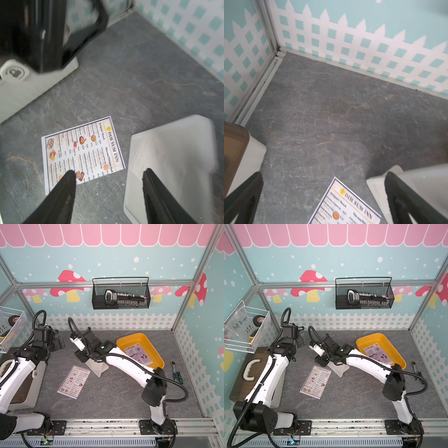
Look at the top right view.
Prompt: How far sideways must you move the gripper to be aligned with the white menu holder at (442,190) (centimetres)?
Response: right 18.3 centimetres

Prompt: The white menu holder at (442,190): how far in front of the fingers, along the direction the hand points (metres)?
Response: 0.055 metres

